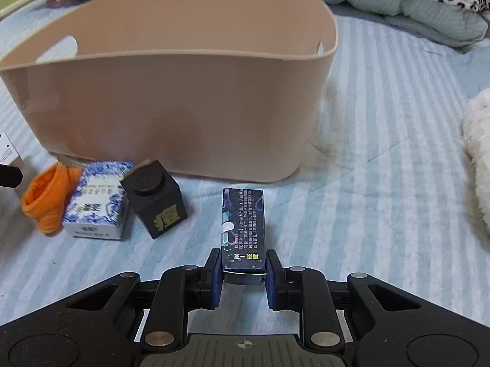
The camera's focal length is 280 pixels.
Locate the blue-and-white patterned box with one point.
(98,204)

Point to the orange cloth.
(47,197)

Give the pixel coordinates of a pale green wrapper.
not found

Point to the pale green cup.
not in frame

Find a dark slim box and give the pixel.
(243,225)

